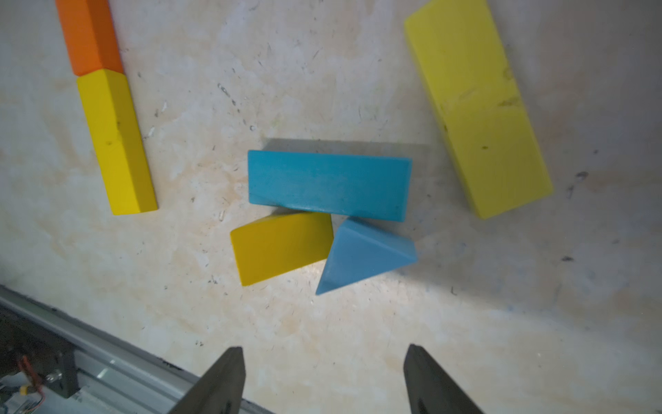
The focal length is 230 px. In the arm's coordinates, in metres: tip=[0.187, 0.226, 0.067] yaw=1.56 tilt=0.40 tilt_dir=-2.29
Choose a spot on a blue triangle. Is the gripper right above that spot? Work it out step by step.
Blue triangle: pixel (369, 252)
Where the gripper would land: (354, 288)
Gap right in the image ~ 0.013 m
Gap up in the image ~ 0.033 m
Image right, in the arm's axes = (cos(yaw), sin(yaw)) = (cos(1.56), sin(1.56)) = (0.011, 1.000)
Image up, in the arm's axes = (-sin(yaw), cos(yaw)) = (-1.000, 0.011)
Move = gap right * image right + gap up * image up = 0.013 * (0.011, 1.000) + 0.033 * (-1.000, 0.011) = (-0.033, 0.013) m
Goal = tip + move = (0.187, 0.226) + (-0.033, 0.013) = (0.154, 0.239) m
Distance to move = sqrt((-0.033)**2 + 0.013**2) = 0.035 m
Lined up (within 0.02 m)? 0.035 >= 0.02, so no
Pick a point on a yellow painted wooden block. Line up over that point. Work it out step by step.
Yellow painted wooden block: pixel (470, 84)
Where the gripper would land: (354, 288)
Gap right in the image ~ 0.049 m
Gap up in the image ~ 0.101 m
Image right, in the arm's axes = (cos(yaw), sin(yaw)) = (cos(1.56), sin(1.56)) = (0.011, 1.000)
Image up, in the arm's axes = (-sin(yaw), cos(yaw)) = (-1.000, 0.011)
Move = gap right * image right + gap up * image up = 0.049 * (0.011, 1.000) + 0.101 * (-1.000, 0.011) = (-0.100, 0.050) m
Goal = tip + move = (0.187, 0.226) + (-0.100, 0.050) = (0.087, 0.276) m
Distance to move = sqrt((-0.100)**2 + 0.050**2) = 0.112 m
Lined up already (within 0.02 m)? 0.112 >= 0.02, so no
